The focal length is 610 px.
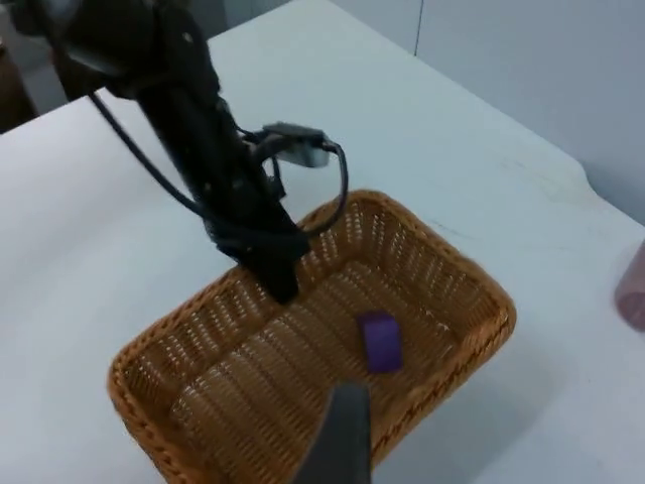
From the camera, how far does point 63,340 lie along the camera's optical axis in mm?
584

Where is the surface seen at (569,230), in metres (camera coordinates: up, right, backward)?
(0.032, 0.270, -0.674)

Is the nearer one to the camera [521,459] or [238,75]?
[521,459]

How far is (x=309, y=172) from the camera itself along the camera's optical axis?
72.5 centimetres

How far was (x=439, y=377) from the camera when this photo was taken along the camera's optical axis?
0.48 metres

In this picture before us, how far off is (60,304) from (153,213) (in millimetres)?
140

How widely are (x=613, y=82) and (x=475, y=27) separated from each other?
0.611 ft

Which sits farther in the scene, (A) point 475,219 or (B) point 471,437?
(A) point 475,219

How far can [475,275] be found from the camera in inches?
20.94

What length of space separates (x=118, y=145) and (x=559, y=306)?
1.757ft

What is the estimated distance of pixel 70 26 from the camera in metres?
0.35

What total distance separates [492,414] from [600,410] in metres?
0.10

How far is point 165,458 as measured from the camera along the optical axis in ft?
1.45

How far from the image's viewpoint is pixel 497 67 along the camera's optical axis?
0.76 m

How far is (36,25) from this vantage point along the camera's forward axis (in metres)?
0.35

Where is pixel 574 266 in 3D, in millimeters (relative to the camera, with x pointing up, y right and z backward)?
(-8, 263, -642)

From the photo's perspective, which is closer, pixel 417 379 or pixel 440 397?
pixel 440 397
